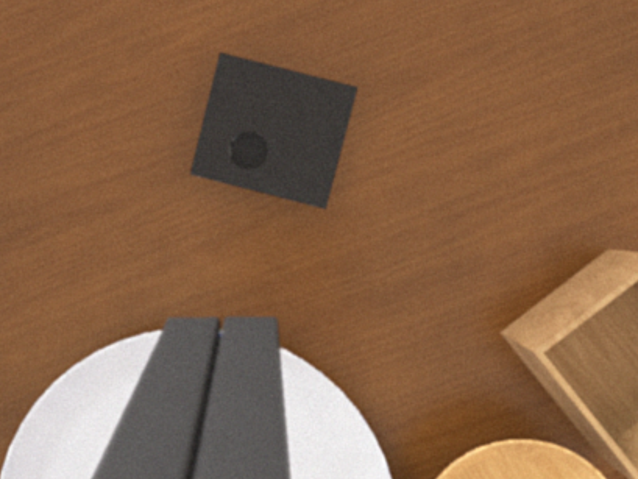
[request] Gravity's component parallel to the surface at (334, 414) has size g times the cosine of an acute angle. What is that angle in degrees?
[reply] 70
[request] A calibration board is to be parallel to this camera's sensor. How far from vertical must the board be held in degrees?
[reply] 87
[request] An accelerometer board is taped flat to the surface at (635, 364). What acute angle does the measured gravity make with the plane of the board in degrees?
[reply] 90
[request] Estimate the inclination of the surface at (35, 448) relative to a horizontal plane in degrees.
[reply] 23
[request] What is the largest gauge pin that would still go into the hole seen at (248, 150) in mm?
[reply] 20
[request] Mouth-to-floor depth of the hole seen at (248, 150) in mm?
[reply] 5
